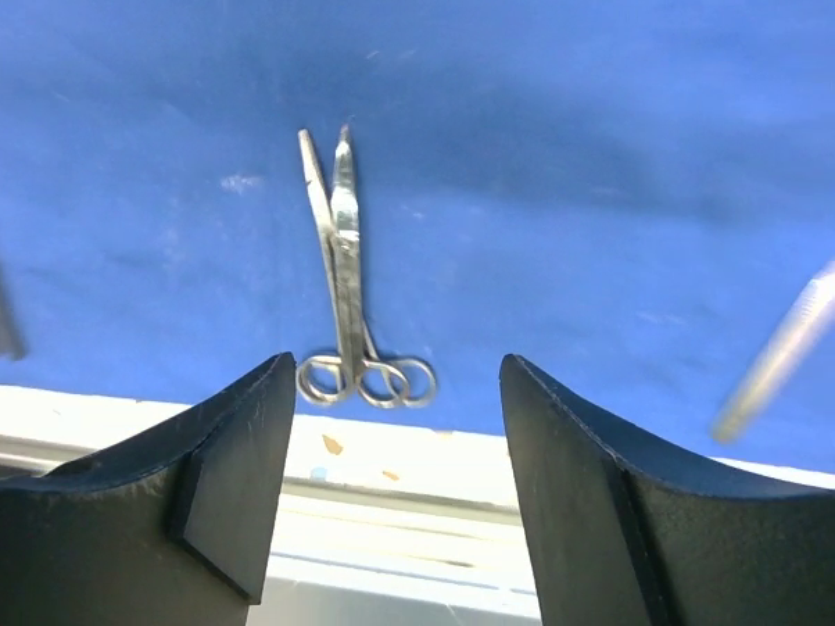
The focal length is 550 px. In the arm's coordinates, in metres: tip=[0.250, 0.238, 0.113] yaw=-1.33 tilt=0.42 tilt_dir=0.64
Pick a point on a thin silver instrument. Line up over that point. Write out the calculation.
Thin silver instrument: at (812, 314)
Going straight down, the gripper lands at: (436, 247)
Error right in the image ≈ 0.151 m
Error up in the image ≈ -0.021 m
Image right, in the arm's axes = (cos(yaw), sin(yaw)) = (cos(-1.33), sin(-1.33)) = (0.238, -0.971)
Image up, in the arm's axes = (-sin(yaw), cos(yaw)) = (0.971, 0.238)
Move = error right × image right + error up × image up = 0.151 × (0.238, -0.971) + (-0.021) × (0.971, 0.238) = (0.016, -0.152) m
New position = tip + move = (0.250, 0.238) + (0.016, -0.152) = (0.266, 0.086) m
Length of the move = √(0.016² + (-0.152)²) = 0.153 m
Lined up before the move (within 0.02 m)? 0.153 ≥ 0.02, so no
